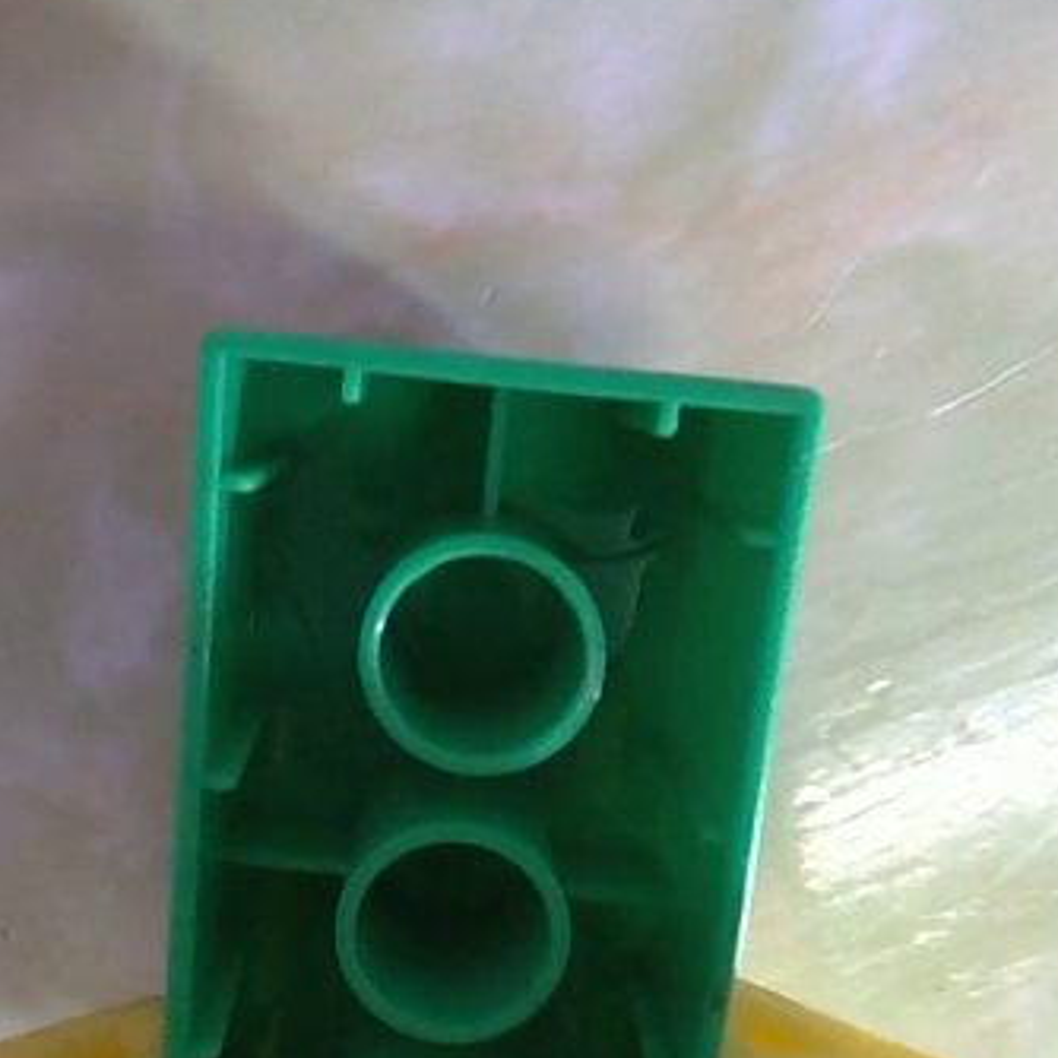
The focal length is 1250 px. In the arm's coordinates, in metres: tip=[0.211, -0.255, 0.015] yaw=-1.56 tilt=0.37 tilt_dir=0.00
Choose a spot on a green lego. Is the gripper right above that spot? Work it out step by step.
Green lego: at (467, 711)
Spot straight below the gripper: (413, 974)
Offset right in the image ≈ 0.003 m
Offset up in the image ≈ 0.025 m
Image right, in the arm's axes = (cos(yaw), sin(yaw)) = (cos(-1.56), sin(-1.56)) = (0.011, -1.000)
Image up, in the arm's axes = (-sin(yaw), cos(yaw)) = (1.000, 0.011)
Move = offset right × image right + offset up × image up = 0.003 × (0.011, -1.000) + 0.025 × (1.000, 0.011) = (0.025, -0.003) m
Goal = tip + move = (0.211, -0.255) + (0.025, -0.003) = (0.236, -0.258) m
Length of the move = √(0.025² + (-0.003)²) = 0.025 m
Lined up (within 0.02 m)? 0.025 ≥ 0.02, so no
